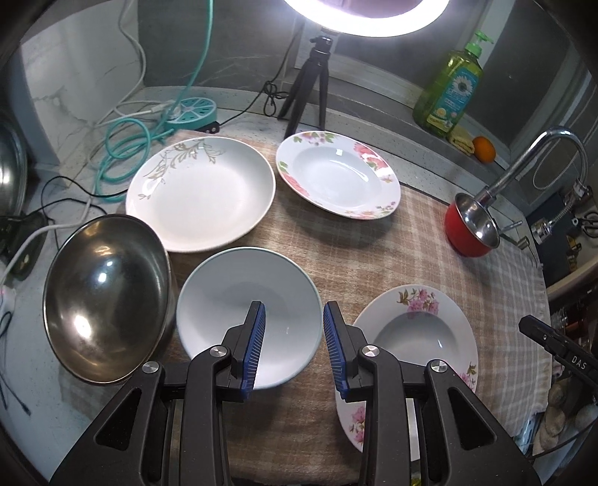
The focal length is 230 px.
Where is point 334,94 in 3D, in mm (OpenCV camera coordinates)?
(80, -309, 383)

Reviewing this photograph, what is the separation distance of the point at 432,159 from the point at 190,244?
516 mm

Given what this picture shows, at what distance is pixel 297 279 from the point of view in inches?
7.31

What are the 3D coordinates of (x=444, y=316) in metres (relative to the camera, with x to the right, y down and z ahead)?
(0.181, 0.082, 0.227)

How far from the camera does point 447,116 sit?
341mm

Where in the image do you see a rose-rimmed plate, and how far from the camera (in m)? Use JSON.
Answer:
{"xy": [336, 176], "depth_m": 0.326}

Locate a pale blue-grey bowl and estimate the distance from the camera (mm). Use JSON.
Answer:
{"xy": [232, 299], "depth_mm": 192}

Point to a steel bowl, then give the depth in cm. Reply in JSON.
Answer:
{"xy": [105, 299], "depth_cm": 15.2}

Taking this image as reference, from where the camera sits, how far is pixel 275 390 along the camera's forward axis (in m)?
0.18

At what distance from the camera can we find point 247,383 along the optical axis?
7.1cm

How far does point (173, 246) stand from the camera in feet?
0.68

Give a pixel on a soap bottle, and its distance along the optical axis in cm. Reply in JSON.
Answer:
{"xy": [449, 86], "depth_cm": 28.4}

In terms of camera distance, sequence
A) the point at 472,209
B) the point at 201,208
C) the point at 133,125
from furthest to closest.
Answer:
the point at 133,125 > the point at 472,209 > the point at 201,208

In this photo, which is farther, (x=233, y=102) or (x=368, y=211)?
(x=233, y=102)

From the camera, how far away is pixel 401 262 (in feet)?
0.90

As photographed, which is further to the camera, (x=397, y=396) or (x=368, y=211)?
(x=368, y=211)

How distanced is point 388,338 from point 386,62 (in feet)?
1.87

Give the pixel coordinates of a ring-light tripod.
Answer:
(310, 82)

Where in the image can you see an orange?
(485, 148)

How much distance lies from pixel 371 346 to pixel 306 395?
0.491 ft

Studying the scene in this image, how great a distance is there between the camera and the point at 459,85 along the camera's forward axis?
27.2 centimetres

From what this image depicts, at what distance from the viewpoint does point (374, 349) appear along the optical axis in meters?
0.08

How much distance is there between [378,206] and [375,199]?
21mm
